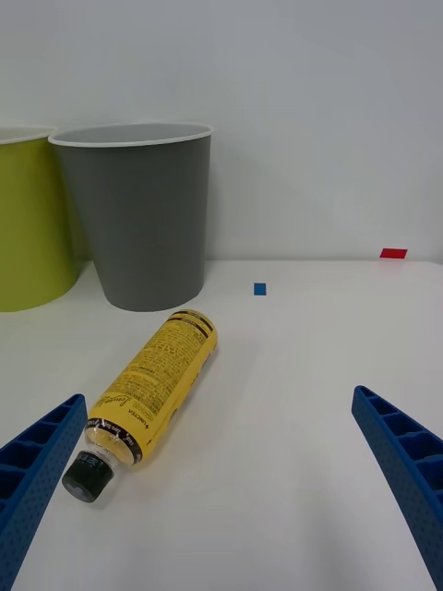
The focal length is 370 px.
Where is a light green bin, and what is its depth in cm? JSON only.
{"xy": [28, 223], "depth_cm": 47.3}
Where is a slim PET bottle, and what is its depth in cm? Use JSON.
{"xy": [156, 390], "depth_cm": 31.3}
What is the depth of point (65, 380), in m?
0.401
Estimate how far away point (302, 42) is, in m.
0.488
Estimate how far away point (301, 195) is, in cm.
59.8
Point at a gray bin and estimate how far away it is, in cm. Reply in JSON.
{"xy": [141, 215], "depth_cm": 43.4}
